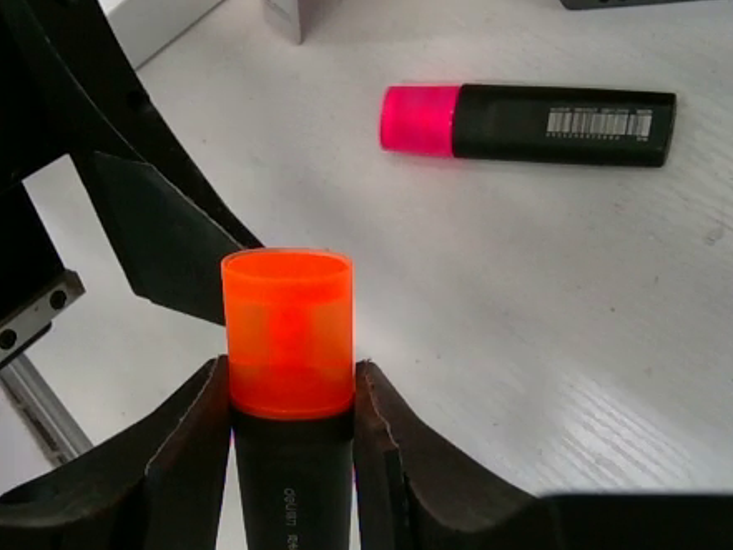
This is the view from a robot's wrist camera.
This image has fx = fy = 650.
[request] I want the one farther from the camera, the surface at [501, 416] or the surface at [75, 112].
[reply] the surface at [501, 416]
[request] Along the viewing direction, how far away is the surface at [610, 442]? (Unit: m)
[reply] 0.234 m
[request] Work out how far the surface at [14, 417] is from the camera's viewpoint. (Unit: m)
[reply] 0.433 m
[request] Quick check: how far is the surface at [657, 296] from the surface at [75, 112]? (Unit: m)
[reply] 0.191 m
[request] Estimate depth: the surface at [489, 240]. (Unit: m)
[reply] 0.257 m
[request] I'd like the distance from the camera to the surface at [657, 296]. (Unit: m)
[reply] 0.226 m
[request] How far into the scene is the surface at [541, 459], counting from the camera? (Unit: m)
[reply] 0.246 m
[request] Distance between the surface at [610, 442] and the surface at [501, 416] please
(Unit: m)
[reply] 0.040 m
